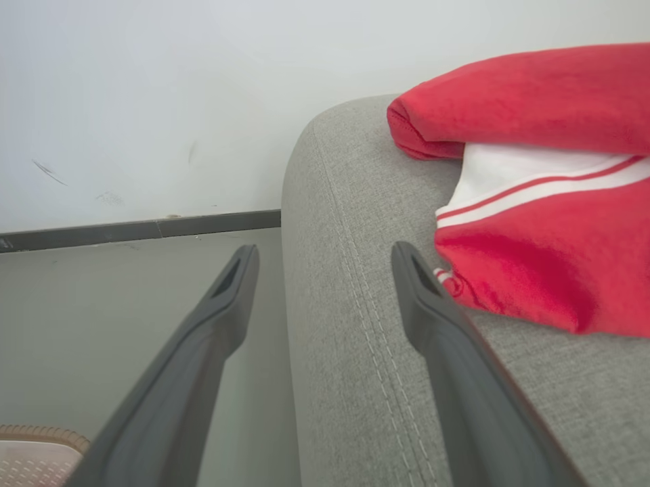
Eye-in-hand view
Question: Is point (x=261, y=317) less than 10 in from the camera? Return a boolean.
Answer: False

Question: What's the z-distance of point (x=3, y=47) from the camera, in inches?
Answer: 18.7

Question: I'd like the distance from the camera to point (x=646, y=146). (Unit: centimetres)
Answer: 13.6

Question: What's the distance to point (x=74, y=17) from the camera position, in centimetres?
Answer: 47.4

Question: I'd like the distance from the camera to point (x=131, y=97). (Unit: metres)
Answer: 0.551

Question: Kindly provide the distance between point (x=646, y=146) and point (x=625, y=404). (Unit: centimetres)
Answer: 9.9

